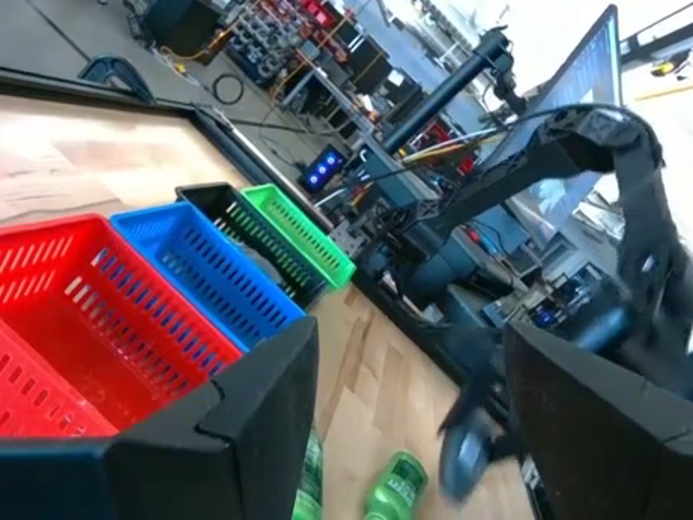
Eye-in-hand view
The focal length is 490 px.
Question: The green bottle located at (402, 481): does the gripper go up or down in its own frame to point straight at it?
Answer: down

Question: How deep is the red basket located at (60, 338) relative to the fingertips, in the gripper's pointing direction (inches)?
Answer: ~6.6 in

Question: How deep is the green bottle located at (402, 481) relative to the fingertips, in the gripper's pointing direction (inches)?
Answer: ~9.4 in

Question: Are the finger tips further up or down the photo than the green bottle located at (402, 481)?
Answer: up

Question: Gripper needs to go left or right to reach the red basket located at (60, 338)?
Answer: left

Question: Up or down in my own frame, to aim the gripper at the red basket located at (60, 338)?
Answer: down

